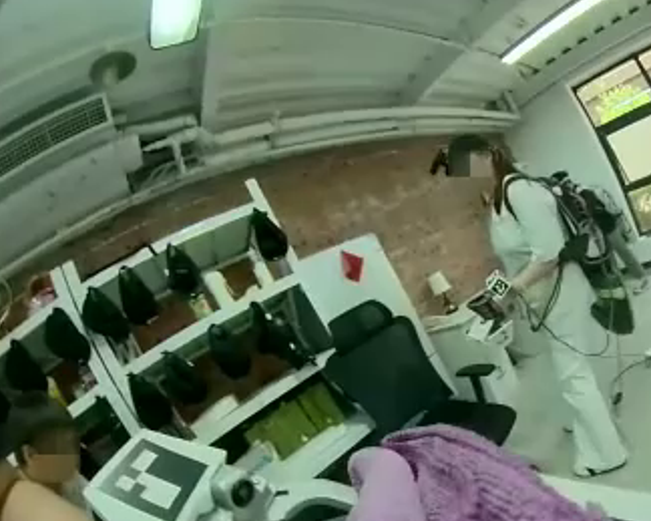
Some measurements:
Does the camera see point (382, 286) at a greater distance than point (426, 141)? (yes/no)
No
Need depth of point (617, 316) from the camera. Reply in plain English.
Roughly 3 feet.
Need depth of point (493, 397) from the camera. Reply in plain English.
The depth is 7 feet.
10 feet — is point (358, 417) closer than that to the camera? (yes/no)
Yes
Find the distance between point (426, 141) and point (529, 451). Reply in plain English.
It comes to 11 feet.
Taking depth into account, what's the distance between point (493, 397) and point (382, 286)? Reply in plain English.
I get 4 feet.
